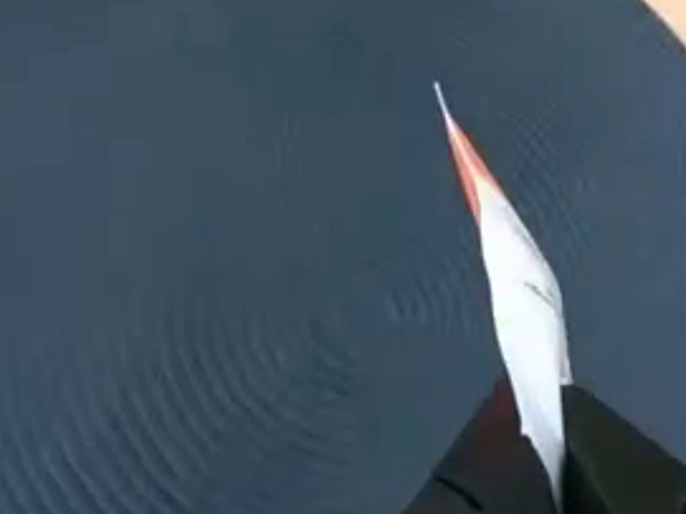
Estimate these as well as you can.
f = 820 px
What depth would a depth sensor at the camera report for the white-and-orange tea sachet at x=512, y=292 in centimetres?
10.3cm.
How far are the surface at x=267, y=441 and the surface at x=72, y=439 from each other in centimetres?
5.3cm.
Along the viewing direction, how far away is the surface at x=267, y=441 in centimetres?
25.3cm.
